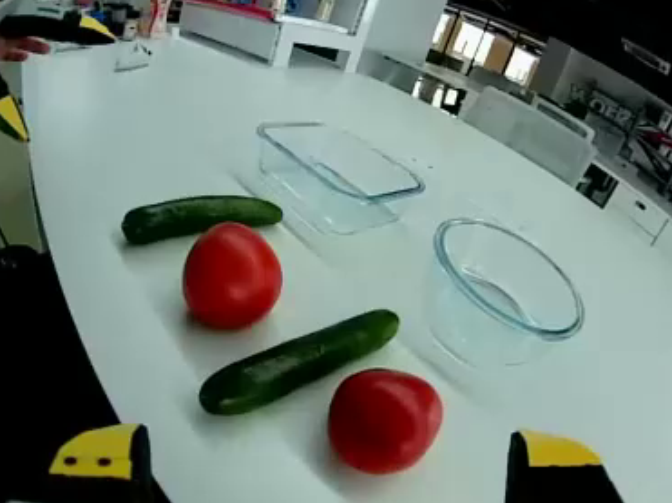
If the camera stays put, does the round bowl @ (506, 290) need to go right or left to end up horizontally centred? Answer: left
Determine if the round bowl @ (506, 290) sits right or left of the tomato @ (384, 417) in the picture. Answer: right
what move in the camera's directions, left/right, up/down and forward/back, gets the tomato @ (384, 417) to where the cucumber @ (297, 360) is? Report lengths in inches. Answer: 2.0 to the left, 0.8 up, 1.6 forward
